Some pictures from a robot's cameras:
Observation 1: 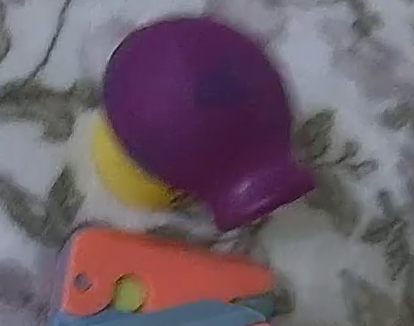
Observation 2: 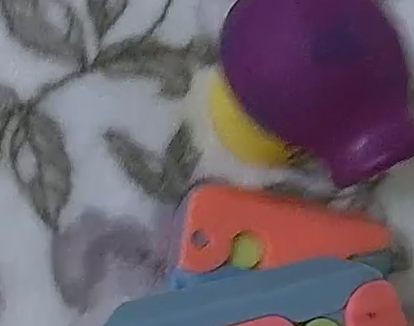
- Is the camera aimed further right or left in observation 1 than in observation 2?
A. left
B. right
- B
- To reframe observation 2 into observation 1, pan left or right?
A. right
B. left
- A
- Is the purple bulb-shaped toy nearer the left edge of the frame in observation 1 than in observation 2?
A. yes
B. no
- A
